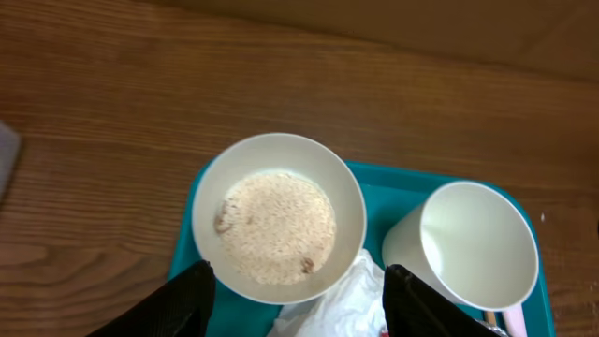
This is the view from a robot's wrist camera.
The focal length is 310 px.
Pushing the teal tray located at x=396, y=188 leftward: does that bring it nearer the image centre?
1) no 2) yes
2)
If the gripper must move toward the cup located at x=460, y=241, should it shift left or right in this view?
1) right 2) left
1)
